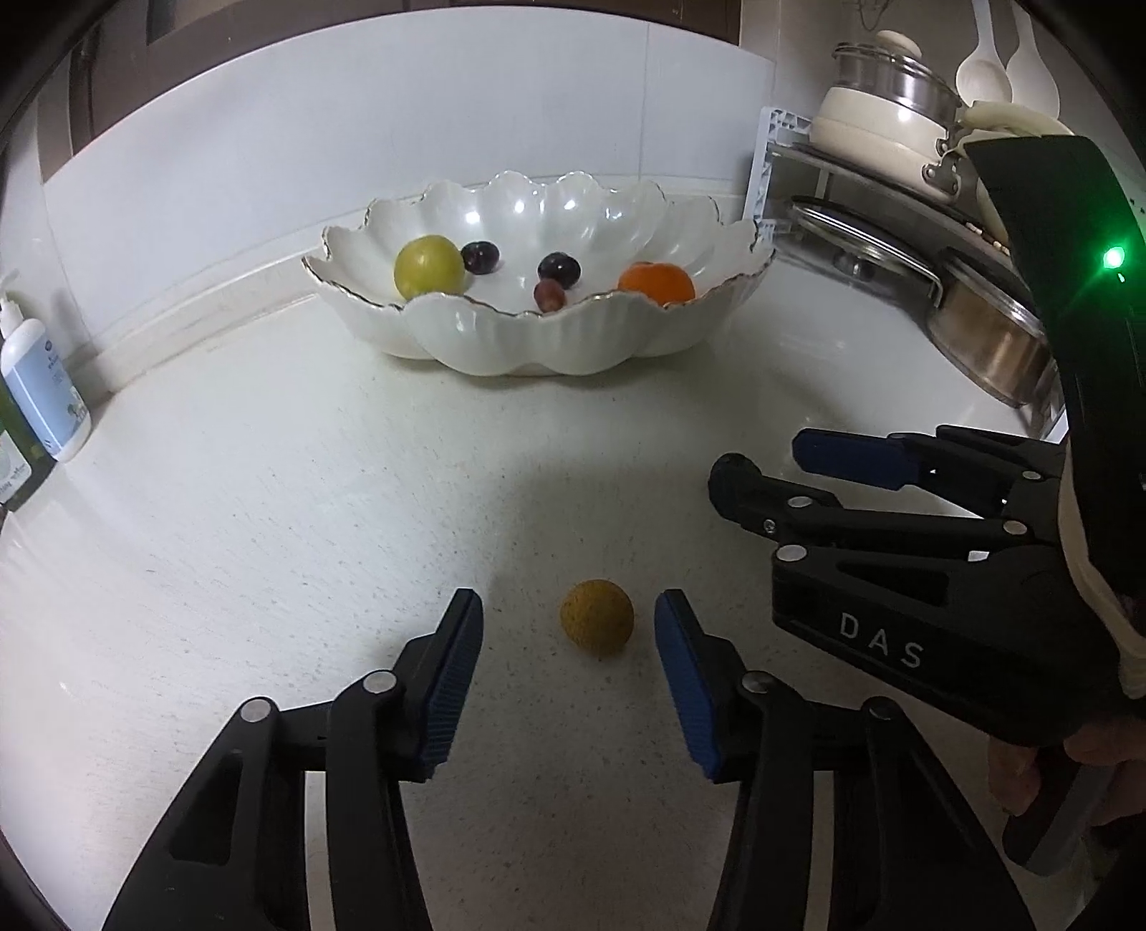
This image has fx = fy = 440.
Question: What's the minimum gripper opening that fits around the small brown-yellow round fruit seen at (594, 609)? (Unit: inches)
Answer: The small brown-yellow round fruit seen at (594, 609): about 1 in.

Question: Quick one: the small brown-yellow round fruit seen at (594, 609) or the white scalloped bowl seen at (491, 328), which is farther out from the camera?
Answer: It would be the white scalloped bowl.

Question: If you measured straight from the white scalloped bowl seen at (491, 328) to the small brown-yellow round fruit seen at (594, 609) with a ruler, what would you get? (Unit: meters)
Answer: Best guess: 0.11 m.

